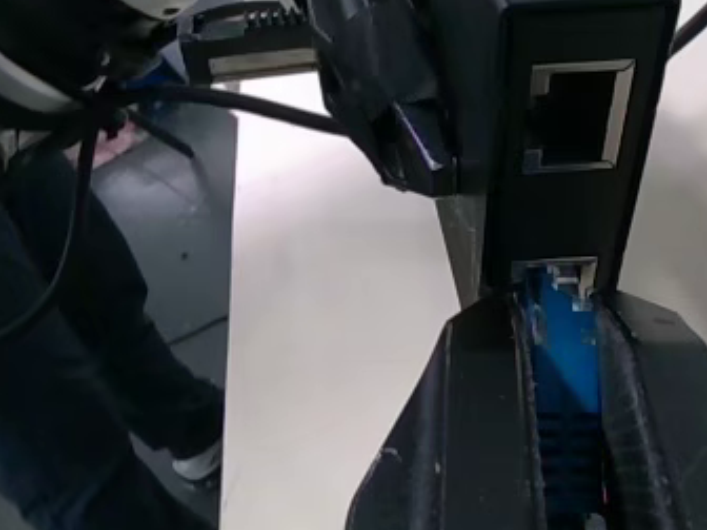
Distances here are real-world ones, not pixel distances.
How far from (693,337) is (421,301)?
200mm

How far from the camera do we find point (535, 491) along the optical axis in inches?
2.43

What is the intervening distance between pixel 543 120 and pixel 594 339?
0.023 m

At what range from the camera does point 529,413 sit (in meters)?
0.069

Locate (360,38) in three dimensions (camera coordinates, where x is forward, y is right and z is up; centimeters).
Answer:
(11.8, 0.1, 3.2)

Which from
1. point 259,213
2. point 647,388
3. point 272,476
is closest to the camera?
point 647,388

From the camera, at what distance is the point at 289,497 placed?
0.802ft

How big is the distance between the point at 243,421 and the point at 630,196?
204mm

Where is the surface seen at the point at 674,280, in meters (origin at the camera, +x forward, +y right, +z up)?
(0.228, 0.092, -0.005)

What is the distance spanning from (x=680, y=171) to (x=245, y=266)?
6.47 inches

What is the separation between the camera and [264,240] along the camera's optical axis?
0.332 m

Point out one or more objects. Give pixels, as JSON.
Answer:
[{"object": "blue Ethernet cable", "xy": [562, 373]}]

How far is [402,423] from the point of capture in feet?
0.244

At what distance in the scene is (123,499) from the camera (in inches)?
36.14

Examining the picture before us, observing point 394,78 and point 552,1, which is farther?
point 394,78

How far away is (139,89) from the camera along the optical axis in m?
0.295

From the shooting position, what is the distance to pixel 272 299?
0.305 meters

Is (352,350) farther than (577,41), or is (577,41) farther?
(352,350)
